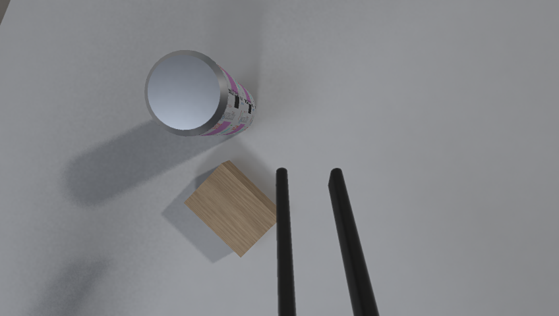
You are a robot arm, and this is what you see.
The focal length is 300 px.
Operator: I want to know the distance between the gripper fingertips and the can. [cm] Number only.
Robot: 9.6
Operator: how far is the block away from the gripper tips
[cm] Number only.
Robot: 17.9
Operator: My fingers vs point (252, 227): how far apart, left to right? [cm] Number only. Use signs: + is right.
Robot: -3.6
